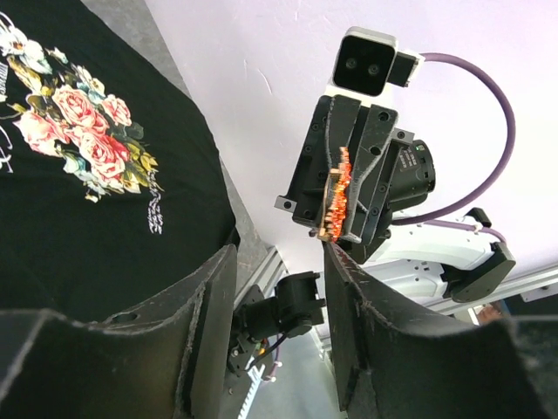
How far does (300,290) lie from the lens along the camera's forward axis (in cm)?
53.2

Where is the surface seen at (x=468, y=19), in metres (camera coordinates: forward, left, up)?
(0.674, -0.370, 0.383)

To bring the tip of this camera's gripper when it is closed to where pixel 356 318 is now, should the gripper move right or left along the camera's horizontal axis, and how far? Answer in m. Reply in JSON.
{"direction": "right", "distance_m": 0.022}

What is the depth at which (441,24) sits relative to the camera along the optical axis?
68.6cm

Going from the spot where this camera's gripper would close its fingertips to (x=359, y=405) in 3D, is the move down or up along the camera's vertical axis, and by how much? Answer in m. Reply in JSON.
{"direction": "down", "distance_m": 0.033}

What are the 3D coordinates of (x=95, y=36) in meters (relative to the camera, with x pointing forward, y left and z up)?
(0.530, 0.296, 0.275)

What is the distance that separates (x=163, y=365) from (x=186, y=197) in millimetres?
543

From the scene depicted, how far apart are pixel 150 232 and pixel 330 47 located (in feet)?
1.800

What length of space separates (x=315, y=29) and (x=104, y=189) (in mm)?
565

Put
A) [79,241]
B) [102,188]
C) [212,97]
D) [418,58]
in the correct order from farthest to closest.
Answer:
[212,97] → [102,188] → [79,241] → [418,58]

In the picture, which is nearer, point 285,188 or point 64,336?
point 64,336

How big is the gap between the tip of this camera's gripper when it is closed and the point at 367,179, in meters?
0.127

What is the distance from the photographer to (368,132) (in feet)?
0.795

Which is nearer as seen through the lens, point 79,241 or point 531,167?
point 79,241

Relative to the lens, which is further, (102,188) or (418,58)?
(102,188)

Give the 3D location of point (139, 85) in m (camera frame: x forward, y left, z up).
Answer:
(0.591, 0.253, 0.220)

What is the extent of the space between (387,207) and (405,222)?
0.080m

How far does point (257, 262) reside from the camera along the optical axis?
756mm

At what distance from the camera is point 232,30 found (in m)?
0.767

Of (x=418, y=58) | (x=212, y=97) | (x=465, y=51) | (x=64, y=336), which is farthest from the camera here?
(x=212, y=97)

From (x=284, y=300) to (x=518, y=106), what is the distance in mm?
621

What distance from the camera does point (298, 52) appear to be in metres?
0.751

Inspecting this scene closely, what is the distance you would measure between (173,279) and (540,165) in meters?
0.763

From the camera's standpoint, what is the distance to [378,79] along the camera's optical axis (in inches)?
10.63

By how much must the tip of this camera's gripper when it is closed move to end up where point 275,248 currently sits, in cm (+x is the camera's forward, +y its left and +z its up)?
(73.3, 1.8, -7.7)

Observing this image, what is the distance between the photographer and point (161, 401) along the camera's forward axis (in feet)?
0.224

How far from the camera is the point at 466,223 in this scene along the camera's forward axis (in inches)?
18.44
